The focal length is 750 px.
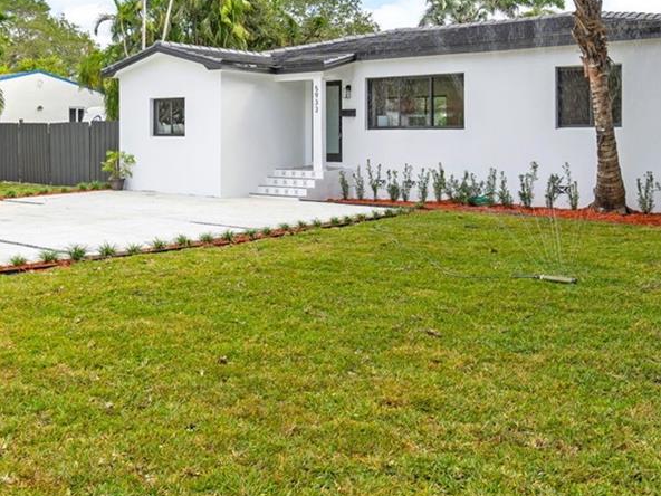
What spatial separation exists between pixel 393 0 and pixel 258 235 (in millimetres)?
24600

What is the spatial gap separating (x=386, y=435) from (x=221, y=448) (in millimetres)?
693

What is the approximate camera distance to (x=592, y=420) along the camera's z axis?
350 centimetres

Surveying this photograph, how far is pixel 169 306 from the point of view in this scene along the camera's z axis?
17.6ft

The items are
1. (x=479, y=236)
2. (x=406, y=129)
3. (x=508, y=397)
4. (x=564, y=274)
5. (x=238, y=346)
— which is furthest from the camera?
(x=406, y=129)

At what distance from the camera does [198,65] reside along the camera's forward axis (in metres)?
14.0

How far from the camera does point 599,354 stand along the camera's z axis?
14.6 feet

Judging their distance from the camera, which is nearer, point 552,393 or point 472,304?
point 552,393

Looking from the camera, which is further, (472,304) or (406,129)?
(406,129)

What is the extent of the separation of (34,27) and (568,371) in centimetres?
3736

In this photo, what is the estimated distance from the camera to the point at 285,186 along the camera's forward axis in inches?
561

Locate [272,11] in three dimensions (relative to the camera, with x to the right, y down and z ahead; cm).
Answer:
(-209, -839, 2541)

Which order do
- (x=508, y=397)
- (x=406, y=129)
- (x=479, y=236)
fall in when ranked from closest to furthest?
(x=508, y=397), (x=479, y=236), (x=406, y=129)

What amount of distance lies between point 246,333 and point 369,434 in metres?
1.60

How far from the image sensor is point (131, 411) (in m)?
3.45

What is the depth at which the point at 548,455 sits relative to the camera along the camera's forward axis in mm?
3150

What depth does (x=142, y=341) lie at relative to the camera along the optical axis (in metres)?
4.51

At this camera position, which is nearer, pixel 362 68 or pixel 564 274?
pixel 564 274

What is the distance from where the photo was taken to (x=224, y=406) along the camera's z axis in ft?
11.7

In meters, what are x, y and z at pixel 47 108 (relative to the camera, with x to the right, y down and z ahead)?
(-10.20, -5.01, 25.59)

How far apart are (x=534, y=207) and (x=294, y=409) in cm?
921

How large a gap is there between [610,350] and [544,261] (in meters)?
2.74

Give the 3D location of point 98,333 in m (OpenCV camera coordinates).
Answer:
(-1.45, 0.51, 4.64)
